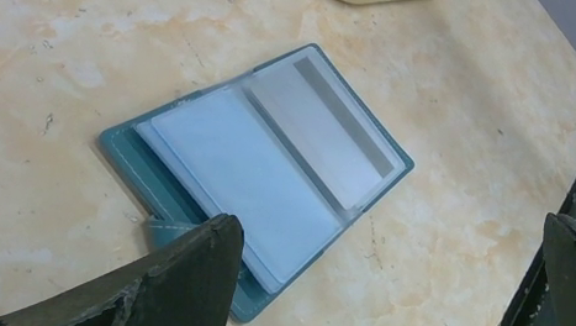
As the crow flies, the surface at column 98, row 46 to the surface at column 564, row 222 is 8.9 inches.
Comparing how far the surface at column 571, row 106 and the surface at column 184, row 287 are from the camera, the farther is the surface at column 571, row 106.
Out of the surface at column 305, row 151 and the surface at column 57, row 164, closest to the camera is the surface at column 57, row 164.
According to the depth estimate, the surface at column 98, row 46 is 10.7 inches from the camera.
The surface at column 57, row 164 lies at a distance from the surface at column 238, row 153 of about 3.0 inches.
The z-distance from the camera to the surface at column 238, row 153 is 10.6 inches.
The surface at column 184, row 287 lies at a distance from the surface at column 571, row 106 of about 21.2 inches.
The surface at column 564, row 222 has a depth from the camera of 4.9 inches.
